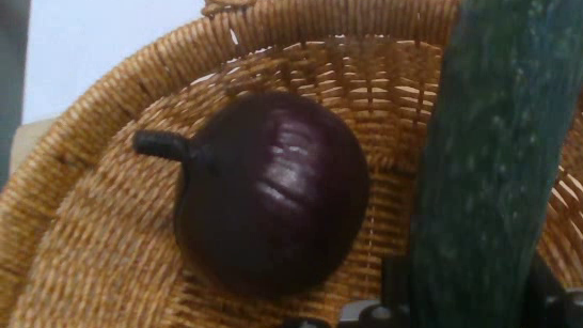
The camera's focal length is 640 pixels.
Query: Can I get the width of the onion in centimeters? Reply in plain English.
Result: Maybe 7.4 cm.
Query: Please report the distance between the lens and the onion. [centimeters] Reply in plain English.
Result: It's 21.9 cm away.
